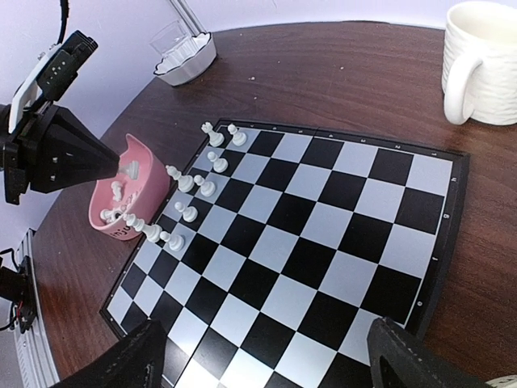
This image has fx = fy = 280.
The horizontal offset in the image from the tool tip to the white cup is 6.4 inches to the right.
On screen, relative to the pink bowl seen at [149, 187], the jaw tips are lower.
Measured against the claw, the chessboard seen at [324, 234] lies right.
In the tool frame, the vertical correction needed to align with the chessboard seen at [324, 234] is 0.8 inches down.
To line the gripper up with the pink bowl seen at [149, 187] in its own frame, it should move 5.2 inches to the left and 1.1 inches down.
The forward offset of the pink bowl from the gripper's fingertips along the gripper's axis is 8.4 inches.
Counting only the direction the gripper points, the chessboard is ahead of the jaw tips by 4.1 inches.
